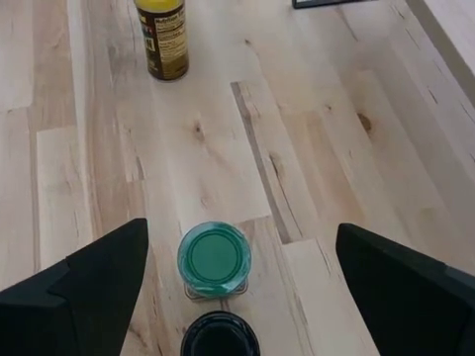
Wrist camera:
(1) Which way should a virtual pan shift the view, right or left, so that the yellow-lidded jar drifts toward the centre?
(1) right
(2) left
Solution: (2)
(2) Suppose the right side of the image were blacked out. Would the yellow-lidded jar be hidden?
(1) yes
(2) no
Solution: (2)
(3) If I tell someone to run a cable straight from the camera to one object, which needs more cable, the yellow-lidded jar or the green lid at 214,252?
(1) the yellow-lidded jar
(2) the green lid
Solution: (1)
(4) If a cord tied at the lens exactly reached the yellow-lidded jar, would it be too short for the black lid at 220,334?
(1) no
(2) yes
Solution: (1)
